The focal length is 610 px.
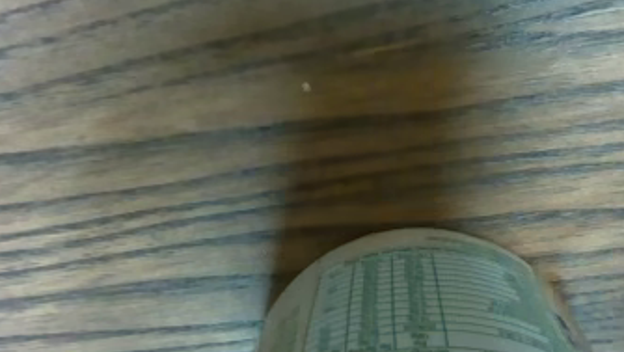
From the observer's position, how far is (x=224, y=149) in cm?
12.0

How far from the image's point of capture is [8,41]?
0.388 ft

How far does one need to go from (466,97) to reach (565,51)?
2.0 cm

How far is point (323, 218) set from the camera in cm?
12.2

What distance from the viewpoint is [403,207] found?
0.391 feet

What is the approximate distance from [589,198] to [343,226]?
0.049 metres

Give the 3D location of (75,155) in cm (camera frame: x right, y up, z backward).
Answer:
(-4.6, 0.4, -12.4)

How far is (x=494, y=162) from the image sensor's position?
4.51 inches

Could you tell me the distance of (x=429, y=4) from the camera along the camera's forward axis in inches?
4.24

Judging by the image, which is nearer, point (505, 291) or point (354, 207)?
point (505, 291)

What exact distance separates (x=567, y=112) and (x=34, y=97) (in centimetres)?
10.2

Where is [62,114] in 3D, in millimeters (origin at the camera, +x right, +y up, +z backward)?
(-48, 12, -121)

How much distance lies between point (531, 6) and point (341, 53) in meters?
0.035

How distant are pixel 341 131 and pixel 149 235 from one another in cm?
4.5

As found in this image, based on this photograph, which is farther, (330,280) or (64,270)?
(64,270)

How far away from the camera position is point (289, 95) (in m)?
0.115

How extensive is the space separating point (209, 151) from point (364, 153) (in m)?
0.030

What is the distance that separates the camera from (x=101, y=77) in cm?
11.8

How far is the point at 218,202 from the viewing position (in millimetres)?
123

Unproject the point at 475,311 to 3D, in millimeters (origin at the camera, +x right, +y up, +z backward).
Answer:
(24, -20, -88)
